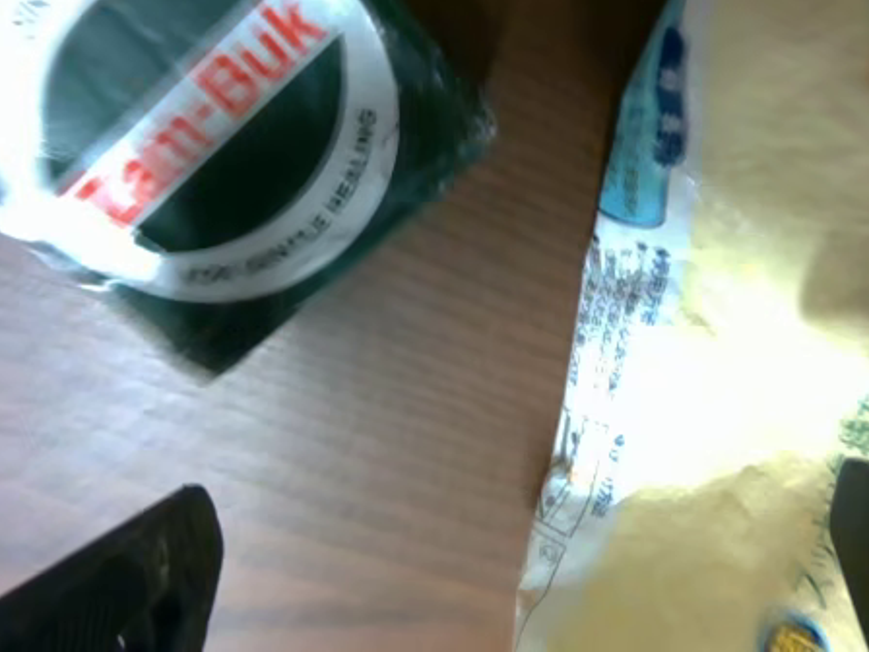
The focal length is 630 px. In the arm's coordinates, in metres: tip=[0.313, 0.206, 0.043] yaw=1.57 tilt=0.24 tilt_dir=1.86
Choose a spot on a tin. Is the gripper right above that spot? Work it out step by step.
Tin: pixel (167, 129)
Going straight down, the gripper lands at: (458, 371)
Offset right in the image: about -0.044 m
Offset up in the image: about 0.057 m
Image right, in the arm's axes = (cos(yaw), sin(yaw)) = (cos(1.57), sin(1.57)) = (0.001, 1.000)
Image up, in the arm's axes = (-sin(yaw), cos(yaw)) = (-1.000, 0.001)
Move = offset right * image right + offset up * image up = -0.044 * (0.001, 1.000) + 0.057 * (-1.000, 0.001) = (-0.057, -0.044) m
Target = tip + move = (0.313, 0.206) + (-0.057, -0.044) = (0.256, 0.162) m
Length of the move = sqrt((-0.057)^2 + (-0.044)^2) = 0.072 m
Lined up (within 0.02 m)? 0.072 >= 0.02, so no
